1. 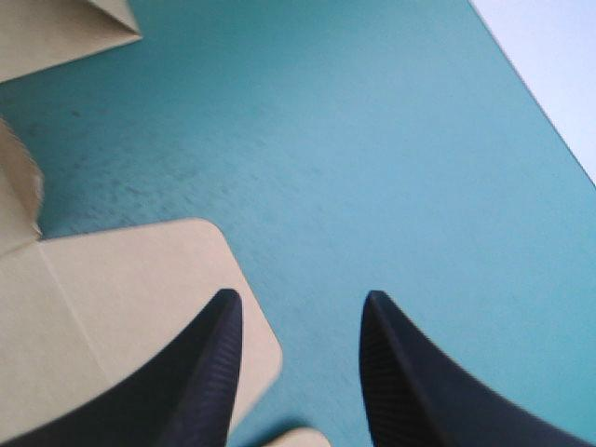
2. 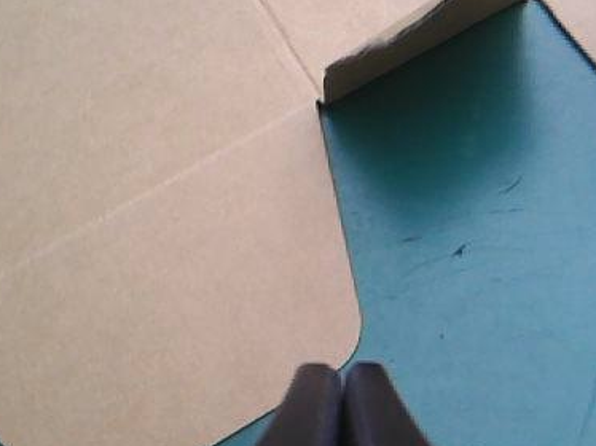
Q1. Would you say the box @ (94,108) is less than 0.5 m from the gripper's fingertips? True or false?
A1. True

